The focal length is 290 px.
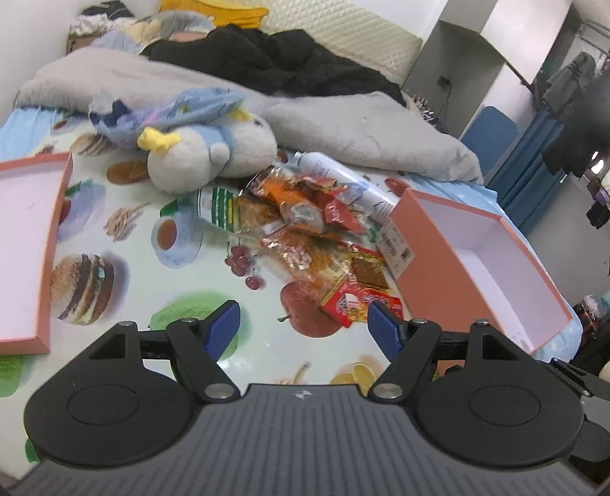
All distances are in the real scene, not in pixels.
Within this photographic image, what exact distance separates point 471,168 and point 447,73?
1560 mm

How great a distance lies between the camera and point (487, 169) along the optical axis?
5.411ft

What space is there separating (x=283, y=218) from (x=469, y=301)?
282 mm

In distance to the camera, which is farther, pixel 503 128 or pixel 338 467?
pixel 503 128

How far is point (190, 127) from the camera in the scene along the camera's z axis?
1.184 feet

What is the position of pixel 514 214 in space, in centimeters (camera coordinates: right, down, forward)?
(188.1, -22.2, 206.4)

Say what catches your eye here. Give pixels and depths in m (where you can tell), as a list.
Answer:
- green-striped can (215, 204): 0.382 m
- open pink box (427, 275): 0.377 m
- white bottle (336, 172): 0.519 m
- pink box lid (42, 244)
- plush toy (214, 153): 0.361 m
- red packet (358, 303): 0.376 m

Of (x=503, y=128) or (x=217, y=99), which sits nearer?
(x=217, y=99)

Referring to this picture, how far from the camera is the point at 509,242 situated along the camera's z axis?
0.536 meters

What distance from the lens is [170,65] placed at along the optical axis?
580 mm

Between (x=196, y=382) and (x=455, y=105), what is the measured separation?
8.066ft

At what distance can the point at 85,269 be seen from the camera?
0.255m

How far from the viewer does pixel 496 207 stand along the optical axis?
0.969m

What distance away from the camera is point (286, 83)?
64.1cm

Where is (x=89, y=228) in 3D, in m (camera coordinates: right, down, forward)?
(-0.279, -0.015, 0.293)

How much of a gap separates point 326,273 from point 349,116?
1.605ft

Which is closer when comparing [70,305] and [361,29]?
[70,305]

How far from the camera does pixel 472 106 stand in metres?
1.724
